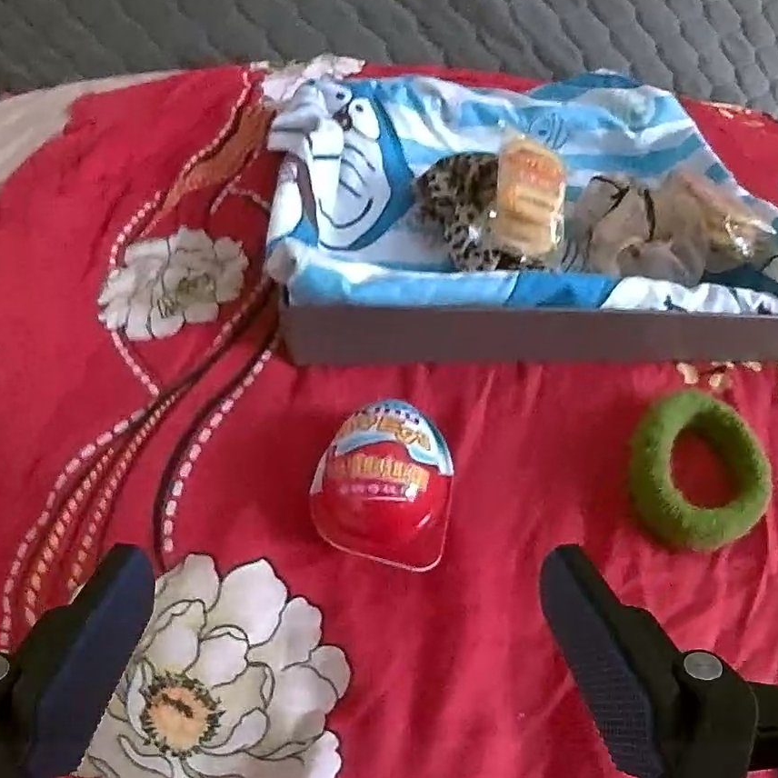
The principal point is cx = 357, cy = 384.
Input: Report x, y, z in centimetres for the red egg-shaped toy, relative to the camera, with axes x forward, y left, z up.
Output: 19.2, -1.1, -3.0
